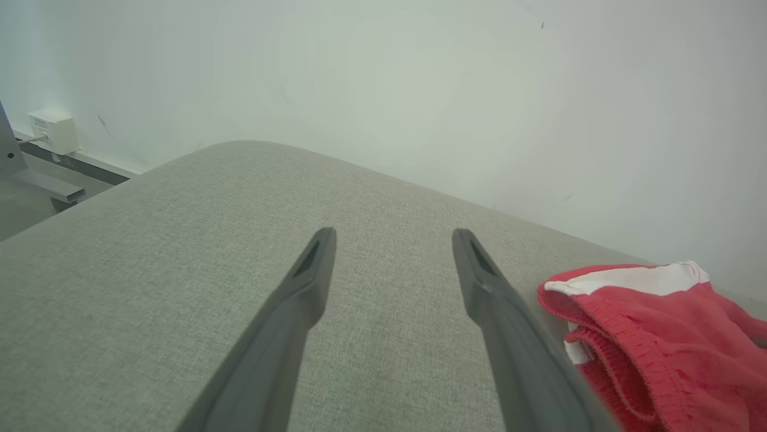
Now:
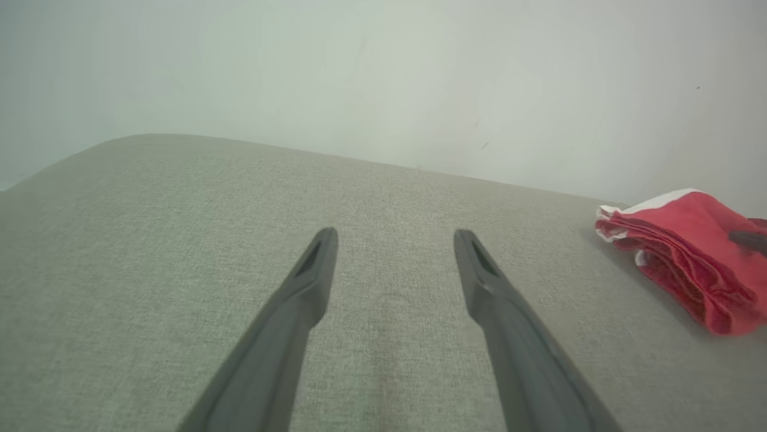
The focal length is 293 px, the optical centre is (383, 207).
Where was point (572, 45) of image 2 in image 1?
[688, 110]
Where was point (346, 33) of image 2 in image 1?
[451, 70]
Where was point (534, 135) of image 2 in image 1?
[629, 195]
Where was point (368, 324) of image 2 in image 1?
[481, 383]
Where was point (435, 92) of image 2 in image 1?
[530, 137]
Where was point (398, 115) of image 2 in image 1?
[487, 154]
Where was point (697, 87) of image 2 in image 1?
out of view
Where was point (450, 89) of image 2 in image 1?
[547, 136]
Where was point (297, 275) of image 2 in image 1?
on the gripper
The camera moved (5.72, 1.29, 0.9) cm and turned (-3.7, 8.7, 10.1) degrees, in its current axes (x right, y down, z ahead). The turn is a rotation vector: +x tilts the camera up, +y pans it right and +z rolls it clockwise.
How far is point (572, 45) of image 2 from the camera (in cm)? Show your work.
Same point in image 1: (688, 110)
Lens distortion: too large to triangulate
Estimated depth ≈ 49.3 cm
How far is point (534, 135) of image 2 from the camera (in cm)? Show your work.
Same point in image 1: (629, 195)
Lens distortion: too large to triangulate
Estimated depth ≈ 57.6 cm
